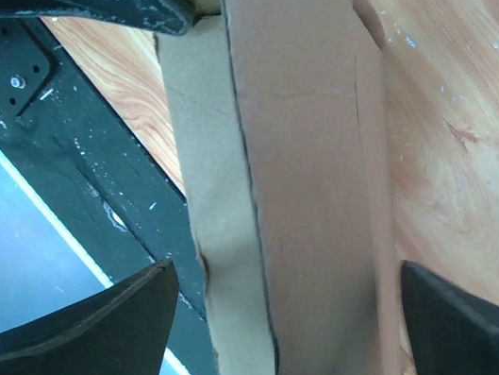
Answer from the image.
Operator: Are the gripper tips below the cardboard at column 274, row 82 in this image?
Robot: yes
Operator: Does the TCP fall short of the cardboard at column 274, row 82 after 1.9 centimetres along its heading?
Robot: no
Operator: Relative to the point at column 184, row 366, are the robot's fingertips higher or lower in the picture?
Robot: higher
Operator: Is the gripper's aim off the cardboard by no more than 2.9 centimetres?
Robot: no
